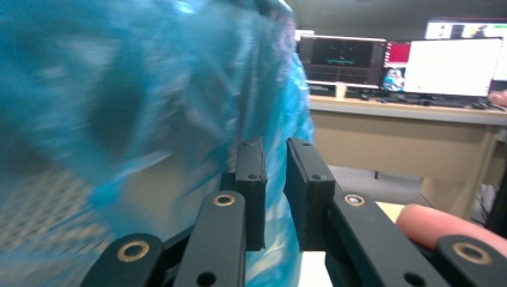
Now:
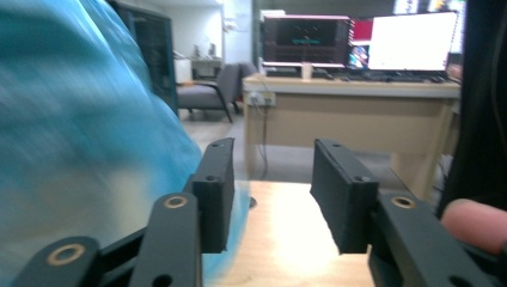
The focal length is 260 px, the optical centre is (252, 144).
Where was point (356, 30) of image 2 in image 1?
[393, 52]
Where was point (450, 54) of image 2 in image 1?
[493, 81]
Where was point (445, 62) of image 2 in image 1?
[487, 88]
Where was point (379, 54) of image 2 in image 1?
[416, 77]
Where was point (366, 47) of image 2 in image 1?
[402, 69]
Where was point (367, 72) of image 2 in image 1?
[403, 94]
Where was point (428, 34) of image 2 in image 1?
[470, 59]
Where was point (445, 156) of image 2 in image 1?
[486, 185]
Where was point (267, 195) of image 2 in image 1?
hidden
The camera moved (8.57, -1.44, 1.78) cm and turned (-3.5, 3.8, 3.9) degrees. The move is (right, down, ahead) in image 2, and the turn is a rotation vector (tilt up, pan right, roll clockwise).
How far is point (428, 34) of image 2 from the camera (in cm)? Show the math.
Same point in image 1: (470, 59)
Lens distortion: small
Corrected for the turn = (470, 59) rotated by (3.5, -3.8, -3.9) degrees = (440, 32)
Disparity in x = 440 - 428 = 12 px
Pixels from centre = 440 - 252 = 188 px
Depth = (focal length · move right - pixels from centre · move ahead) / disparity = (260 · 8.57 - 188 · 1.78) / 12 = (2228.2 - 334.64) / 12 = 1893.56 / 12 = 157.8 cm
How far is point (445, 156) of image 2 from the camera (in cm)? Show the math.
Same point in image 1: (486, 185)
Lens distortion: small
Corrected for the turn = (486, 185) rotated by (3.5, -3.8, -3.9) degrees = (457, 153)
Disparity in x = 457 - 445 = 12 px
Pixels from centre = 457 - 252 = 205 px
Depth = (focal length · move right - pixels from centre · move ahead) / disparity = (260 · 8.57 - 205 · 1.78) / 12 = (2228.2 - 364.9) / 12 = 1863.3 / 12 = 155.3 cm
